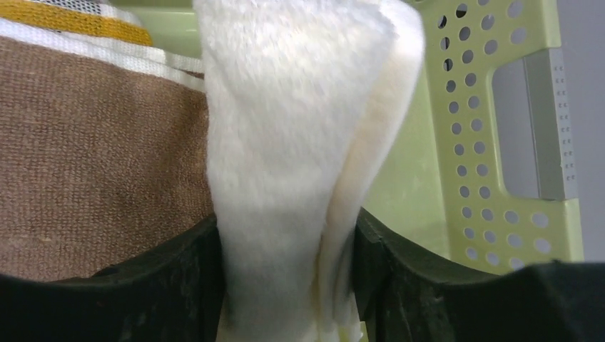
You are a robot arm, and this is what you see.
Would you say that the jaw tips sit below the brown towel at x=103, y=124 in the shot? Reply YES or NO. YES.
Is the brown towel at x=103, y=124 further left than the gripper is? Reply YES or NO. YES
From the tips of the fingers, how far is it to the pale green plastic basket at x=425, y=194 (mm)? The gap is 124 mm.
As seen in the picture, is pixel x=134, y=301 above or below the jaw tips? Pixel x=134, y=301 appears below the jaw tips in the picture.
